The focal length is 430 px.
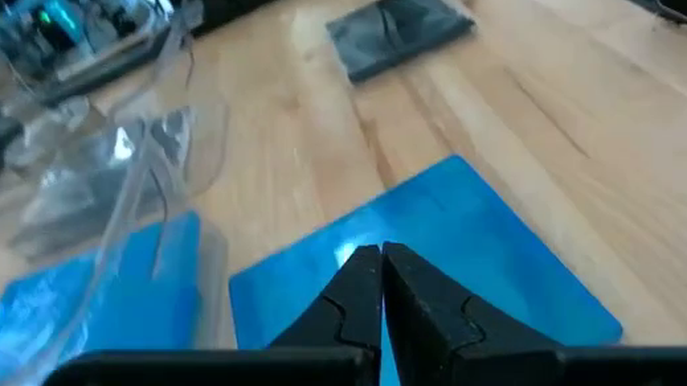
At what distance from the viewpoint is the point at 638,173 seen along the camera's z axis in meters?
0.243

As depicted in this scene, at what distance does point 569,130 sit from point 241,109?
31.8cm

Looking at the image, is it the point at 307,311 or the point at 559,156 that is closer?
the point at 307,311

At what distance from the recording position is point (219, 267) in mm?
312

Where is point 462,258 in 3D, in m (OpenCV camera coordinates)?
(0.064, 0.035, 0.233)

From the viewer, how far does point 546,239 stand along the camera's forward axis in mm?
236

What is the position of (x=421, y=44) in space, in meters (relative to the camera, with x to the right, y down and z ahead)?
(0.073, -0.140, 0.398)

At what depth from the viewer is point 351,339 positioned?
61 millimetres

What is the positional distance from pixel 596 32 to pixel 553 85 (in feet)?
0.229

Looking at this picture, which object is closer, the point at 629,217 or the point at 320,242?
the point at 629,217

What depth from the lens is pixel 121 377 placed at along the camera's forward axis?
3.6 centimetres

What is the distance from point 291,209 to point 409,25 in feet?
0.756

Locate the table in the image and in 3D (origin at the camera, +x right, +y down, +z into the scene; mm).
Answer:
[307, 135], at (-32, -52, 384)

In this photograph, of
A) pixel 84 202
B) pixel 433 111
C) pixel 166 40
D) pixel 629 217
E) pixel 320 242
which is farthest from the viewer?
pixel 166 40

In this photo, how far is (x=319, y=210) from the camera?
12.40 inches

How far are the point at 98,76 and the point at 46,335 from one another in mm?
477

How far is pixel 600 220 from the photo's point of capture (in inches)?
9.16

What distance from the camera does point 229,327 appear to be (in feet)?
0.892
